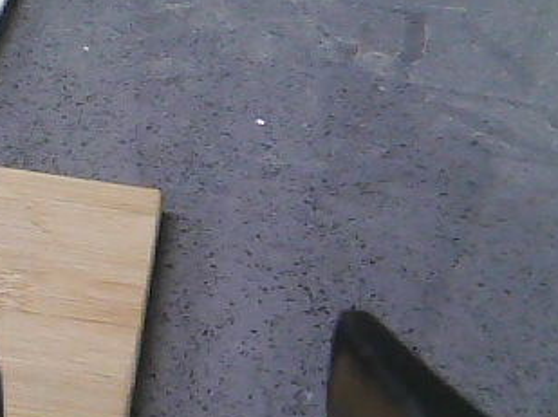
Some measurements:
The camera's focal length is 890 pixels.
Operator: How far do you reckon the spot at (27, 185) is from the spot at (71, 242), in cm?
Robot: approx 4.1 centimeters
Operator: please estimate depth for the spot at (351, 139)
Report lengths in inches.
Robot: Estimated at 19.2 inches.
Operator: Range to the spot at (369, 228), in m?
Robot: I'd say 0.430 meters.
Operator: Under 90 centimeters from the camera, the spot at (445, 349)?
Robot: Yes
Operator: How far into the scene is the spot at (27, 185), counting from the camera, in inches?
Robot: Estimated at 15.0 inches.
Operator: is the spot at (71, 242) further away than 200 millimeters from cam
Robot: Yes
